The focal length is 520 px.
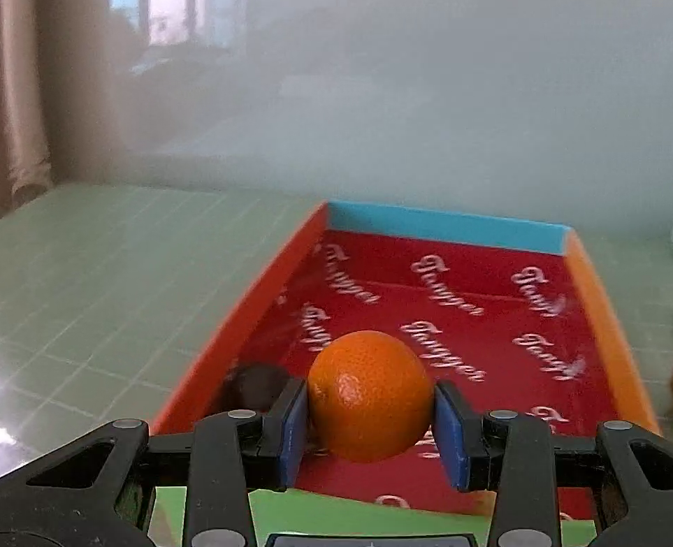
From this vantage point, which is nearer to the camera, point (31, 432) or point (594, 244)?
point (31, 432)

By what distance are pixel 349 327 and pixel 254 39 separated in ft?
1.163

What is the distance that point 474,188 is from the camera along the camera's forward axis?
514 mm

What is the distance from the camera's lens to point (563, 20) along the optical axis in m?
0.420

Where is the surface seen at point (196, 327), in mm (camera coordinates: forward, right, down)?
(316, -87, 34)

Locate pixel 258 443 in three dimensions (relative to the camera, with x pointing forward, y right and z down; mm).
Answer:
(101, -16, 34)

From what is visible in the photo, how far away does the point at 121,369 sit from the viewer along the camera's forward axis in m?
0.275

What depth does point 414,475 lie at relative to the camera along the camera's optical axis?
0.211 metres

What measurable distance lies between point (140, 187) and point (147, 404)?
0.384m

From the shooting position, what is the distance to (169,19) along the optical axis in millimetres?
523

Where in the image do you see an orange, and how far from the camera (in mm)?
[371,395], 125 mm

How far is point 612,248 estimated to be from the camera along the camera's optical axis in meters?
0.431

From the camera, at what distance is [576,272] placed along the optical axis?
0.287 metres

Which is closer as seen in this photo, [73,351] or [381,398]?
[381,398]

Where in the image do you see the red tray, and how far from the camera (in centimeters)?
(555, 336), 30.5 centimeters

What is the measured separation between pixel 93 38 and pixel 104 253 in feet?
1.082

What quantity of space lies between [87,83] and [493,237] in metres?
0.536

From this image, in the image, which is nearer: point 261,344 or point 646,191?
point 261,344

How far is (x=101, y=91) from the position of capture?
58.2 cm
